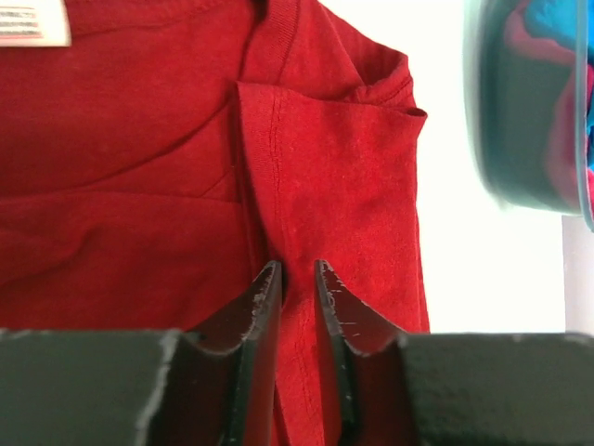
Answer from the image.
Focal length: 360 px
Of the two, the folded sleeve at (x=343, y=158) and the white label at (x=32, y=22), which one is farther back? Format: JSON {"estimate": "folded sleeve"}
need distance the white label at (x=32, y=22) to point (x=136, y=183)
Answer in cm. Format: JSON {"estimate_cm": 4.9}
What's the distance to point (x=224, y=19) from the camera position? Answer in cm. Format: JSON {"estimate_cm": 13.7}
